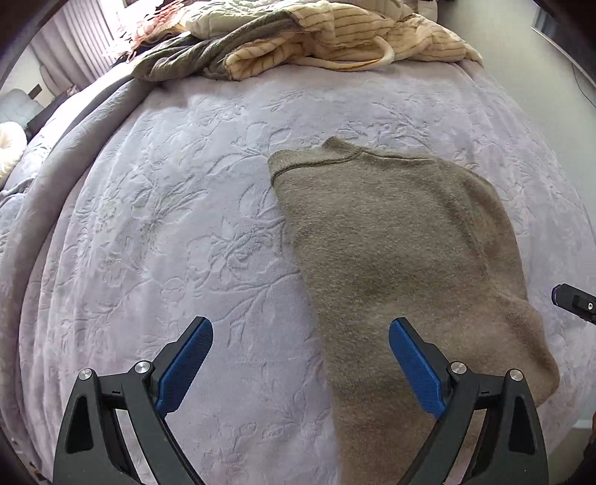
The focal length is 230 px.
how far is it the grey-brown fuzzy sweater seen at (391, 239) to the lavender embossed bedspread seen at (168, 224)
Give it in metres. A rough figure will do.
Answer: 0.21 m
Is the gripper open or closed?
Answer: The gripper is open.
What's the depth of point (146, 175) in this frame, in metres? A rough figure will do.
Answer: 0.23 m
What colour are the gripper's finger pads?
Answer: The finger pads are blue.
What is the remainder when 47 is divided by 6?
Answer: It's 5.
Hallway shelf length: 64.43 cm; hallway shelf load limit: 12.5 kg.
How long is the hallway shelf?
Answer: The hallway shelf is 64.43 cm long.
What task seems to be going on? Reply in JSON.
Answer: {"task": "folding a garment on a bed"}
